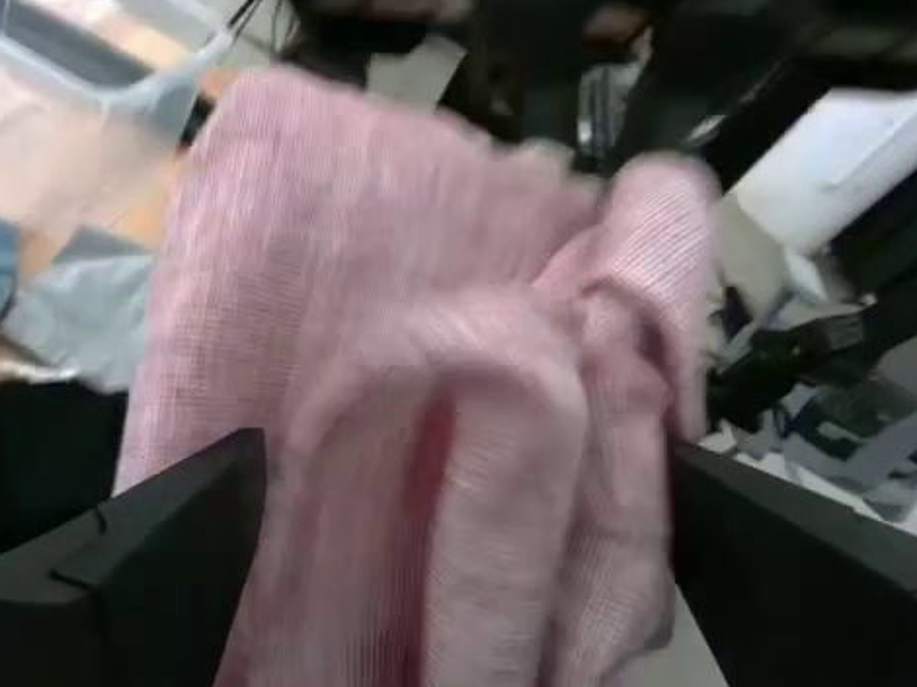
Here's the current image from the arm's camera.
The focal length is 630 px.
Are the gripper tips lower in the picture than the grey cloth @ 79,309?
Yes.
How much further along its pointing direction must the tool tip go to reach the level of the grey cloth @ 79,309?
Approximately 13.2 inches.
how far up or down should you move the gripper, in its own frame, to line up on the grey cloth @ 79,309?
Down: 2.8 inches.
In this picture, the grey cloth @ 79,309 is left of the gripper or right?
Left.
